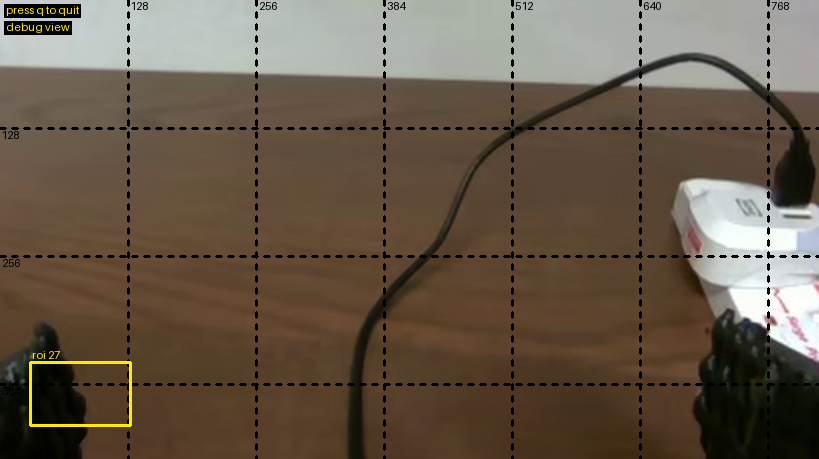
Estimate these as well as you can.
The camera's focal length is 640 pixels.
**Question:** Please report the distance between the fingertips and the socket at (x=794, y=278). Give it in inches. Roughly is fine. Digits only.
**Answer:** 12

